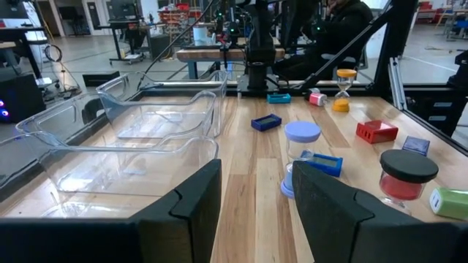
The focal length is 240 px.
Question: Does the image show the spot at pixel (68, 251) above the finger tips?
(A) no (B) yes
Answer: (A)

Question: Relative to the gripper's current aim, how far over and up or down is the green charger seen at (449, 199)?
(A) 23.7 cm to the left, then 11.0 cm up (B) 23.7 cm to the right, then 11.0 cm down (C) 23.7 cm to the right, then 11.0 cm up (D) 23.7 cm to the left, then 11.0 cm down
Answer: (B)

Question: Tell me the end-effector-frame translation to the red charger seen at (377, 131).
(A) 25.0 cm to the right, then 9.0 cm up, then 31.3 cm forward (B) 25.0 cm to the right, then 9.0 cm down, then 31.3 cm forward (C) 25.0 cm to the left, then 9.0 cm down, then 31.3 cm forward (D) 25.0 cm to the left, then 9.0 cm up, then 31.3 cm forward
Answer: (B)

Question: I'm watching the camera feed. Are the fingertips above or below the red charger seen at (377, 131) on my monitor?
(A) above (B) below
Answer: (B)

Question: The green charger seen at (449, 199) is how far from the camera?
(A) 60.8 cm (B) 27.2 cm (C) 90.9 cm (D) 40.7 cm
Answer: (B)

